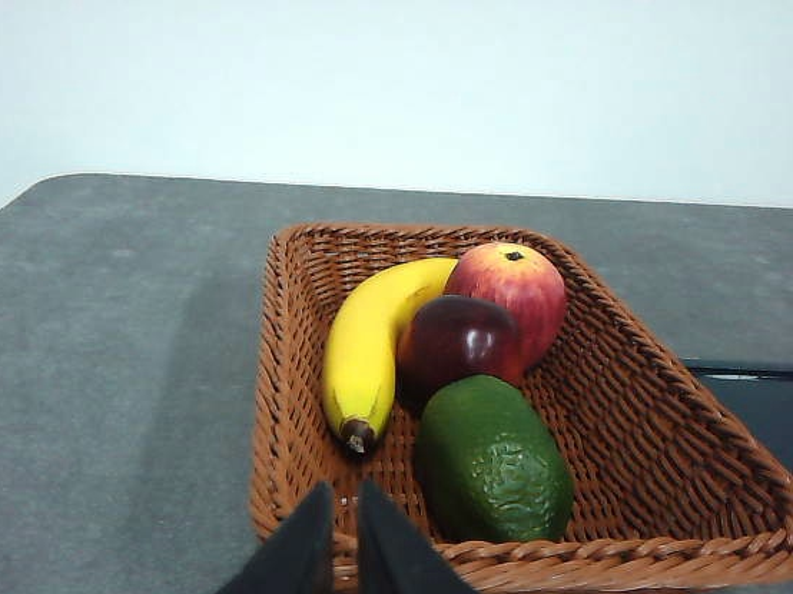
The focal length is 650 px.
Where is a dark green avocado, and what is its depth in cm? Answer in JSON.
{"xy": [493, 461], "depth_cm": 24.5}
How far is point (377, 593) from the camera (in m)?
0.097
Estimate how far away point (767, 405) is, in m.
0.388
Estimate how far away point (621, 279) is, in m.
0.547
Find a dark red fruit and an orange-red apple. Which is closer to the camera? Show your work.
Dark red fruit: at (458, 342), depth ~ 31.2 cm
Orange-red apple: at (514, 288), depth ~ 34.8 cm
Comparison: 31.2 < 34.8
Closer: dark red fruit
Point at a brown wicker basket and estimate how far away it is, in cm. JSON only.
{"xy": [677, 431], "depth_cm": 28.1}
